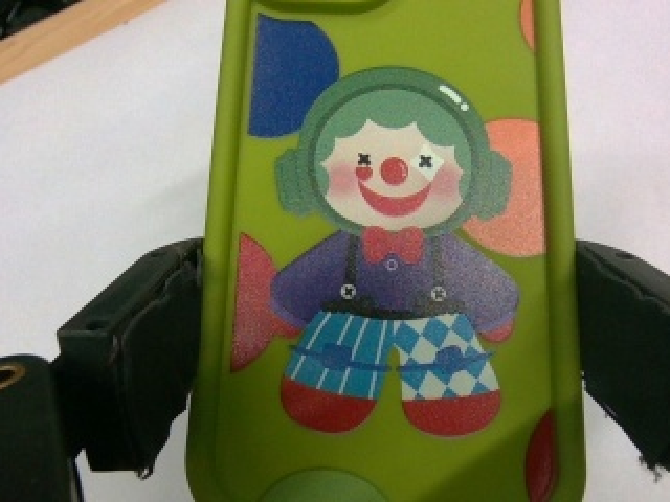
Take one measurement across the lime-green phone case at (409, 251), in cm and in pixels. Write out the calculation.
Real size ~ 6.8 cm
Opposite edges: (206, 251), (572, 251)
Apparent size = 572 - 206 = 366 px
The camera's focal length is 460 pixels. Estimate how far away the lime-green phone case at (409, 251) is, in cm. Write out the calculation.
Distance from the camera = focal length * real size / apparent size = 460 * 6.8 / 366 = 8.5 cm
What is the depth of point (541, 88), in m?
0.089
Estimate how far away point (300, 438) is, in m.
0.078
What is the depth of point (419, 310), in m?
0.082
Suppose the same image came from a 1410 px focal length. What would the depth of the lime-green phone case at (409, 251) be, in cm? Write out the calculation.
Distance from the camera = focal length * real size / apparent size = 1410 * 6.8 / 366 = 26.2 cm
